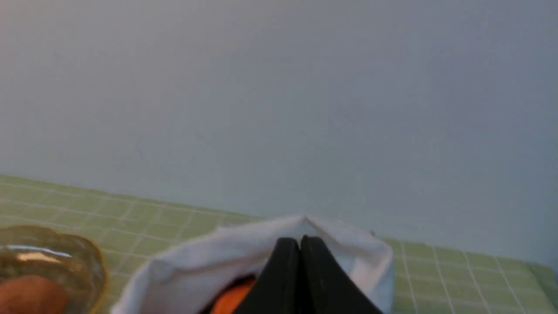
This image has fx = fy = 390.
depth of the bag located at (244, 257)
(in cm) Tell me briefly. The bag located at (244, 257) sits 35.1 cm from the camera.
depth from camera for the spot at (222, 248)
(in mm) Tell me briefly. From the viewpoint of this photo, the spot at (222, 248) is 343 mm away.
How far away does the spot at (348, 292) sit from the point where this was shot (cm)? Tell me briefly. The spot at (348, 292) lies at roughly 8.3 cm from the camera.
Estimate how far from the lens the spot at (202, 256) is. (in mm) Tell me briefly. From the lens, the spot at (202, 256) is about 342 mm away.
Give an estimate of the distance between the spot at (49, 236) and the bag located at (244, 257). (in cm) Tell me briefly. distance from the spot at (49, 236) to the bag located at (244, 257) is roughly 30.1 cm
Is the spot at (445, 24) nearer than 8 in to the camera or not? Nope.
